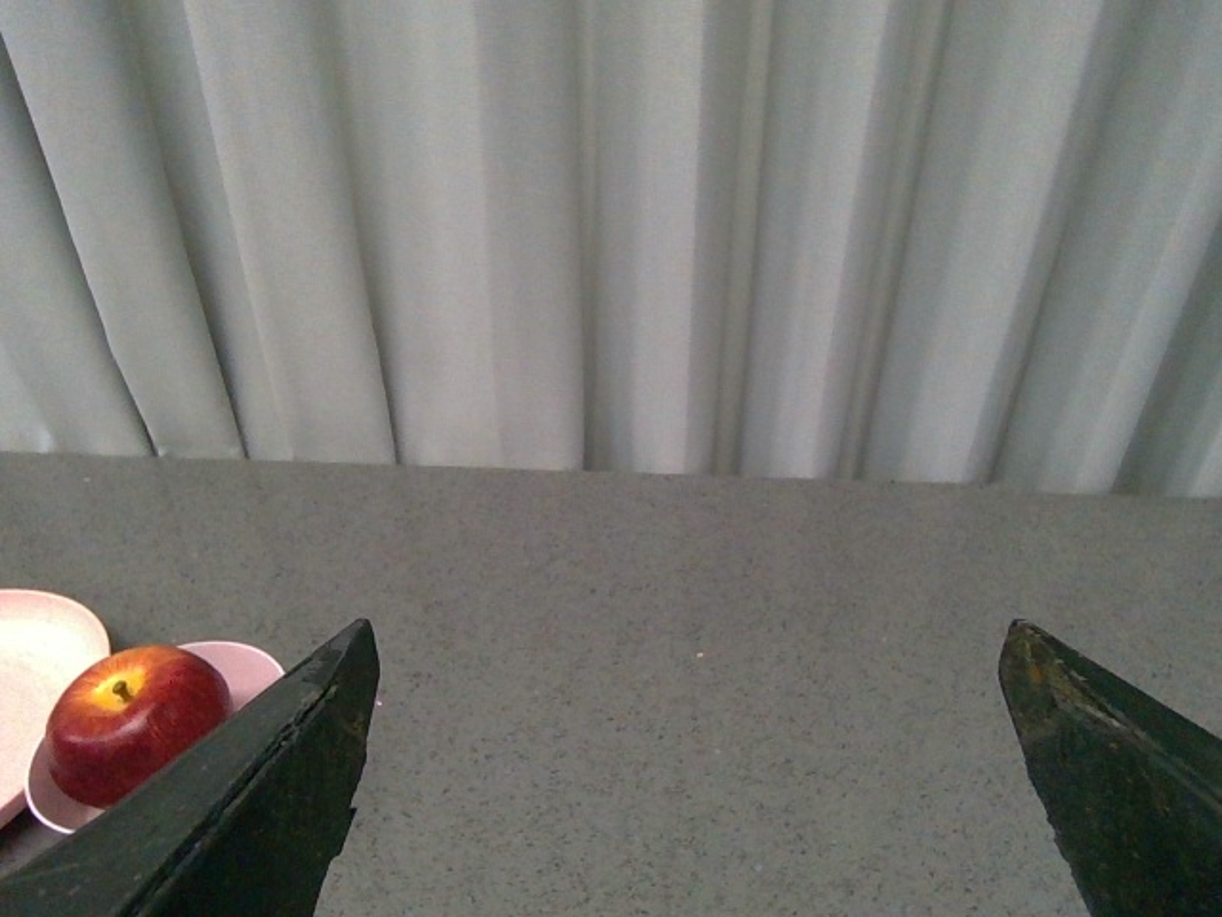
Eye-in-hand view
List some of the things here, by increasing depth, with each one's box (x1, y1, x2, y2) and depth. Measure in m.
- red apple: [46, 646, 231, 808]; 0.355 m
- light pink plate: [25, 642, 283, 835]; 0.438 m
- light pink plate: [0, 588, 111, 827]; 0.498 m
- white curtain: [0, 0, 1222, 495]; 0.607 m

